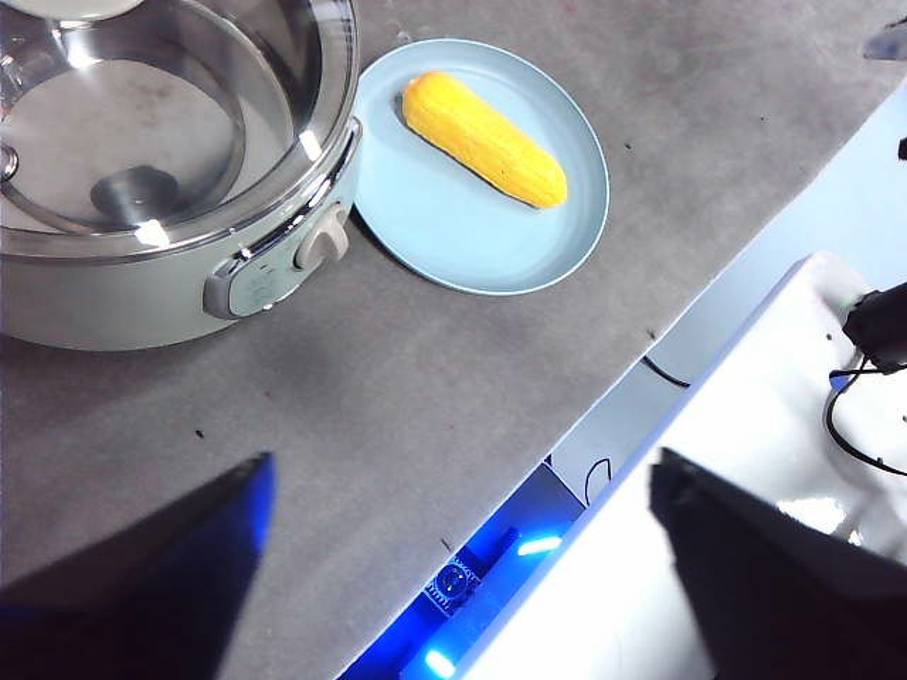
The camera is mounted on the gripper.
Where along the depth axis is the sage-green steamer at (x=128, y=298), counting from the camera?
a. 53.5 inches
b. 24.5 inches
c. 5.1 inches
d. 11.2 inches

d

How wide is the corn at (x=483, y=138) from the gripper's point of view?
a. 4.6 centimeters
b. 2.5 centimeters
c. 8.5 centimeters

a

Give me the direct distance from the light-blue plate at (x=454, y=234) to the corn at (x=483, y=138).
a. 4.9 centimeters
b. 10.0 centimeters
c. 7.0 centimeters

c

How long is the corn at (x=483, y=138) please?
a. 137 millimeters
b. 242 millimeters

a

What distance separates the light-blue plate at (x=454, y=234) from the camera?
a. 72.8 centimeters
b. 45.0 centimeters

b

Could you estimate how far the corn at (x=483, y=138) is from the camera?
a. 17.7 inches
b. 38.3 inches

a

